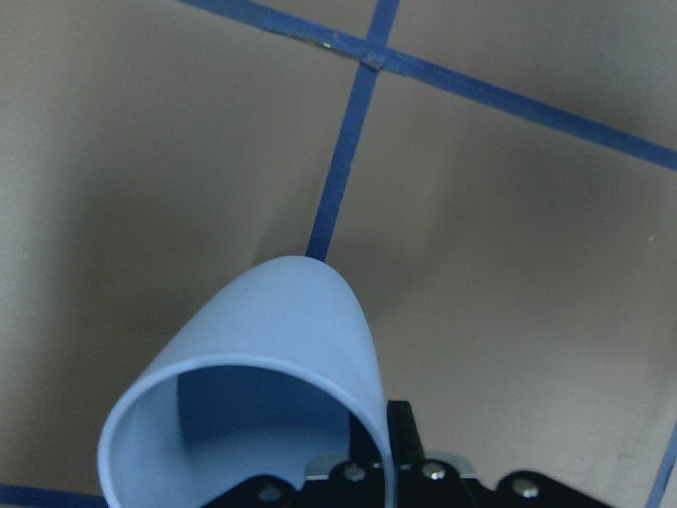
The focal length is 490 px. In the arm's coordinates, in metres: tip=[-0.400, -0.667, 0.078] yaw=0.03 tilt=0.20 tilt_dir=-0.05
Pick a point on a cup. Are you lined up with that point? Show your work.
Cup: pixel (266, 350)
Spot straight below the gripper: (334, 350)
Offset right in the picture ≈ -0.036 m
Offset up in the picture ≈ 0.040 m
Picture right, in the arm's axes = (cos(yaw), sin(yaw)) = (cos(0.03), sin(0.03)) = (1.000, 0.030)
Picture up, in the arm's axes = (-sin(yaw), cos(yaw)) = (-0.030, 1.000)
Move = offset right × picture right + offset up × picture up = -0.036 × (1.000, 0.030) + 0.040 × (-0.030, 1.000) = (-0.037, 0.039) m
Goal = tip + move = (-0.400, -0.667) + (-0.037, 0.039) = (-0.437, -0.628) m
Length of the move = √((-0.037)² + 0.039²) = 0.054 m
Lined up (within 0.02 m)? 0.054 ≥ 0.02, so no
